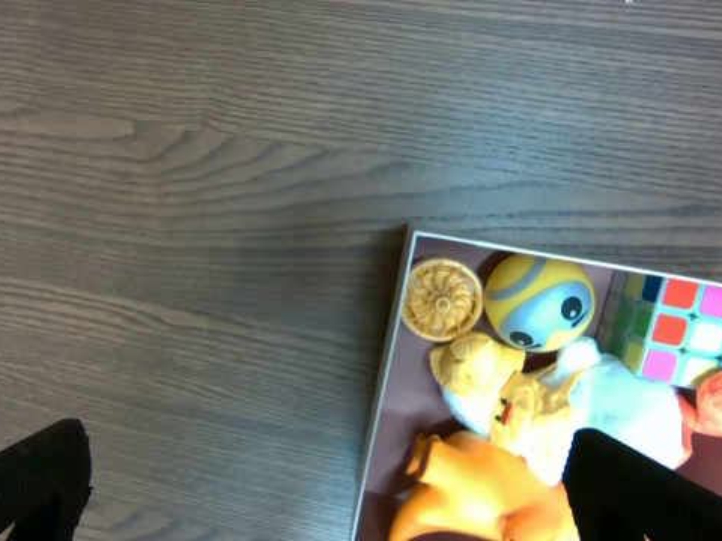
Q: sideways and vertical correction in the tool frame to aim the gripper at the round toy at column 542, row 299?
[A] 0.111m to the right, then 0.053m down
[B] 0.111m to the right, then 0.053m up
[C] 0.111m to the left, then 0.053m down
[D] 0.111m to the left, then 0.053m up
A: [A] 0.111m to the right, then 0.053m down
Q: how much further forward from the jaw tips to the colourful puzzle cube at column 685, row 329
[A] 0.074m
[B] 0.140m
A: [B] 0.140m
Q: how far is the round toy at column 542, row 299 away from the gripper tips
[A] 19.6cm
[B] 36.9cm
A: [A] 19.6cm
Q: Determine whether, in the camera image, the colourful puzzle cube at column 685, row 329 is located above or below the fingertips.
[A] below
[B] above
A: [B] above
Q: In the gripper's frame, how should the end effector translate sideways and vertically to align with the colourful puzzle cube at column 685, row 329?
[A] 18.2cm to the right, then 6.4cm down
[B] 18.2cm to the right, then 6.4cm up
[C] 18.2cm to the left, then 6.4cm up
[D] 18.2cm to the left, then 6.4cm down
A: [A] 18.2cm to the right, then 6.4cm down
